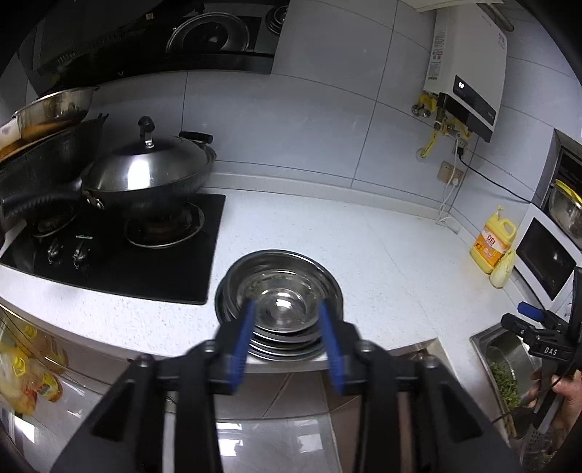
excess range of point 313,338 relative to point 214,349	18.7 cm
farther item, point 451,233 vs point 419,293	point 451,233
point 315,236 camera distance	54.6 cm
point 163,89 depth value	45.5 cm
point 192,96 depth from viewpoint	49.1 cm
